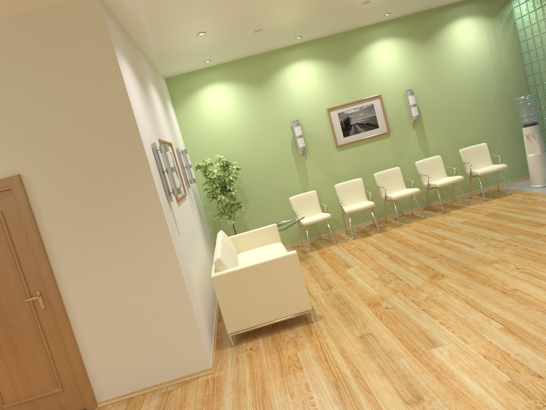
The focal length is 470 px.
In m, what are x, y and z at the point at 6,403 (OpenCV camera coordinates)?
(-2.31, 1.71, 4.09)

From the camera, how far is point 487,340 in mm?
3495

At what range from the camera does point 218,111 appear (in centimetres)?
803

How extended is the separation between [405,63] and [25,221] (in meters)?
6.66

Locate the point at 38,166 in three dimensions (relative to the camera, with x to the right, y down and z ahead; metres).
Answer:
(-1.94, -0.32, 3.92)

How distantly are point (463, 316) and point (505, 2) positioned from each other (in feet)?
22.0

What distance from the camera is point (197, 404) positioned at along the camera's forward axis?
12.2 ft

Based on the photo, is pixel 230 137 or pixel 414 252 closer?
pixel 414 252

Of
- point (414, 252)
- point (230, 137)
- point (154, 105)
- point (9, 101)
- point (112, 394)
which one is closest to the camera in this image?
point (9, 101)

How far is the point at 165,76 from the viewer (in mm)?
7708

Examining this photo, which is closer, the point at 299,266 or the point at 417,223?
the point at 299,266

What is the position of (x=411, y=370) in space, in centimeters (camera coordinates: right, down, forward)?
(99, 118, 338)

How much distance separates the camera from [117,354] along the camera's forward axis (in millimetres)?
4130

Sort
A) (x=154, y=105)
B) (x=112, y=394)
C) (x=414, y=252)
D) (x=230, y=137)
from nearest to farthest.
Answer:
(x=112, y=394) < (x=154, y=105) < (x=414, y=252) < (x=230, y=137)

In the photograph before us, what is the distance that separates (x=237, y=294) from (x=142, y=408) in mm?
1294

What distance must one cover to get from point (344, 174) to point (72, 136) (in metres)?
5.29

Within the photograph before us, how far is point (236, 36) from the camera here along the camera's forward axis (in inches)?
253

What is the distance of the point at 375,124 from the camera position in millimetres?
8298

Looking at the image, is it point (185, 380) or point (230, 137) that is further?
point (230, 137)

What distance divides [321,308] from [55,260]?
2663 millimetres

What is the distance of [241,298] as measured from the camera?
4.62 meters

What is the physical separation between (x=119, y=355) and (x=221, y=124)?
15.7ft

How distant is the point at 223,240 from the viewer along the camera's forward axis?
5745 mm
